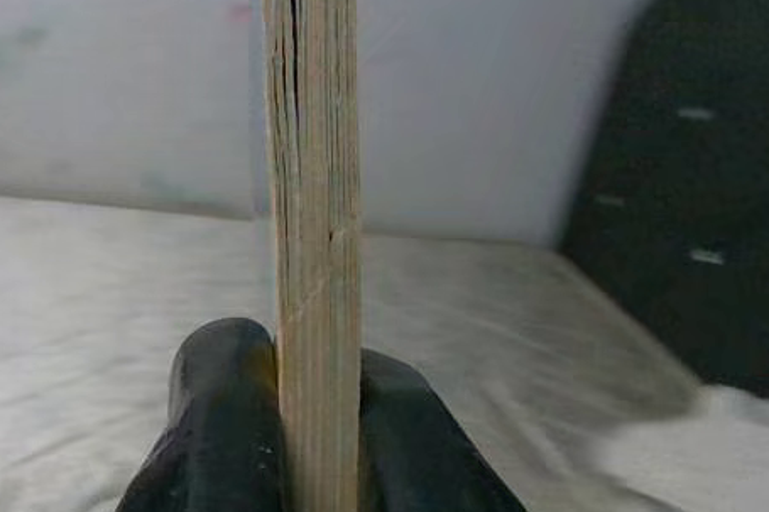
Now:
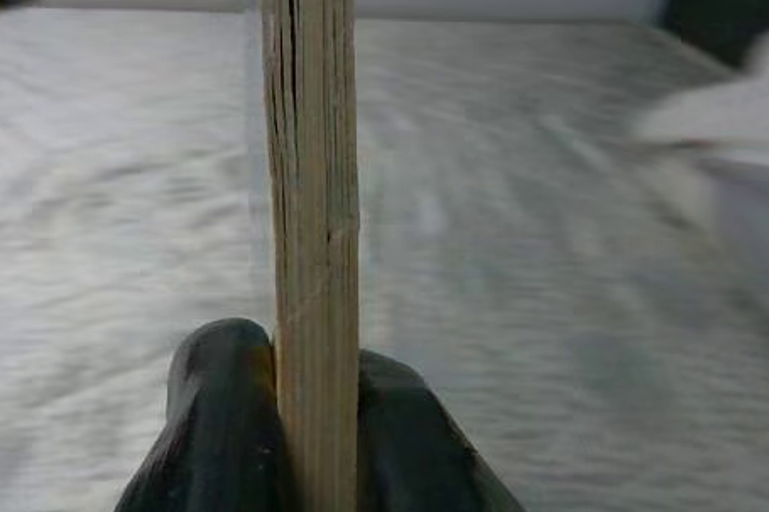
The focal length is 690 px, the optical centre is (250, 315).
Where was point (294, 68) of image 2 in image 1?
moved
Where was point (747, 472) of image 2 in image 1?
out of view
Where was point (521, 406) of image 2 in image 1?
out of view
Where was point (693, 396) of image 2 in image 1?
out of view
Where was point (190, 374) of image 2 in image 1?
on the gripper
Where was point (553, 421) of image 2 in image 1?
out of view
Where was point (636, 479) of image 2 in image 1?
out of view
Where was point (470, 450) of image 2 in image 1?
on the gripper
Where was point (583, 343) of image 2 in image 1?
out of view
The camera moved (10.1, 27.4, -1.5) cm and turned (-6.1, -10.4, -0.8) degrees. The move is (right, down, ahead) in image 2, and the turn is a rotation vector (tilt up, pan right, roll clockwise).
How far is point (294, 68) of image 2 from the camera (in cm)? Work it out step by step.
Match in image 1: it moved, so can't triangulate
Depth by eye ≈ 7.3 cm
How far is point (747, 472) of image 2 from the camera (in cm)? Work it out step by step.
Match in image 1: out of view, so can't triangulate
Depth by eye ≈ 39.2 cm
